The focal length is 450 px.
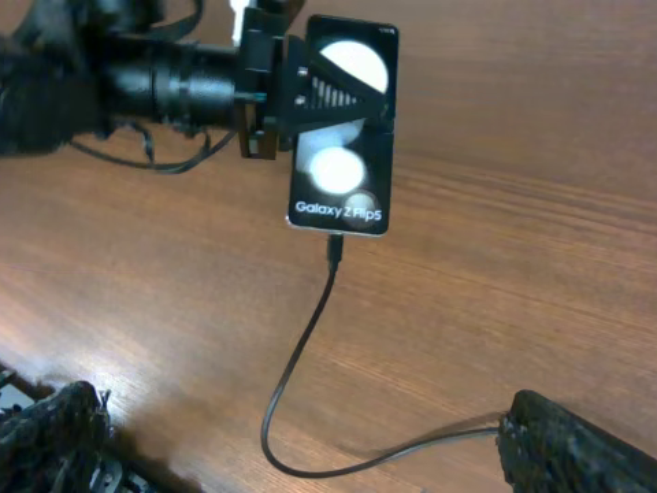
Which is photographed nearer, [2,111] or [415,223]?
[2,111]

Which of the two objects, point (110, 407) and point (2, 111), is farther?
point (110, 407)

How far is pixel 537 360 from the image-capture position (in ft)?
1.097

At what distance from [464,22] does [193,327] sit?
43.6cm

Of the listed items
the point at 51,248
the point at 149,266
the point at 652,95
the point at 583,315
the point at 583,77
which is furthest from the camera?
the point at 51,248

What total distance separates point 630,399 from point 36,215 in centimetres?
68.9

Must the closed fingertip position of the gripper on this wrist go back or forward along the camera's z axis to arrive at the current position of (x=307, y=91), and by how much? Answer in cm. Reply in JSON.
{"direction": "forward", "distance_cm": 21.2}

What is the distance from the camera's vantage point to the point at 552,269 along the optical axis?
357mm

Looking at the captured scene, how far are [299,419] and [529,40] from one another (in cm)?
42.7

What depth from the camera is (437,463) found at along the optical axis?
32.7 centimetres

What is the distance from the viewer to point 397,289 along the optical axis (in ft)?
1.282

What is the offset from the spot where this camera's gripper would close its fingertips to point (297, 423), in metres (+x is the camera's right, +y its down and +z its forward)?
(-0.021, 0.113, 0.274)

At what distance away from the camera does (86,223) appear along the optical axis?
55.3 cm

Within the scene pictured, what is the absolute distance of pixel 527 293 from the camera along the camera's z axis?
356mm

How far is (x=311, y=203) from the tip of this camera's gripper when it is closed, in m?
0.218

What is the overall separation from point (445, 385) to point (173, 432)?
24.7cm

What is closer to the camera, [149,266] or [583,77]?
[583,77]

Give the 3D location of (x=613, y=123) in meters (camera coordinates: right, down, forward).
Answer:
(0.244, -0.105, 0.390)

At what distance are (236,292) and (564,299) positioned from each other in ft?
0.945

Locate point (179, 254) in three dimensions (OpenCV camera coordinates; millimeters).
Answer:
(-164, 8, 484)

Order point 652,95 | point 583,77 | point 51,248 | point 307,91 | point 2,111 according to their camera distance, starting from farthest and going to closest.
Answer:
point 51,248 → point 583,77 → point 652,95 → point 307,91 → point 2,111

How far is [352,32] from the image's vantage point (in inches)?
12.82

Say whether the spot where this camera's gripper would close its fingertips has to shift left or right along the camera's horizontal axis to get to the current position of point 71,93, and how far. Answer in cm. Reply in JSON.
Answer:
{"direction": "left", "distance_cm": 14.4}

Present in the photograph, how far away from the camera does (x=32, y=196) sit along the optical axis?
2.021 ft

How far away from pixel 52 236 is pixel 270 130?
42.4 centimetres

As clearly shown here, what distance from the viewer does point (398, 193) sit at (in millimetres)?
429

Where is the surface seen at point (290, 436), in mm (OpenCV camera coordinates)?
(-32, 157, 367)
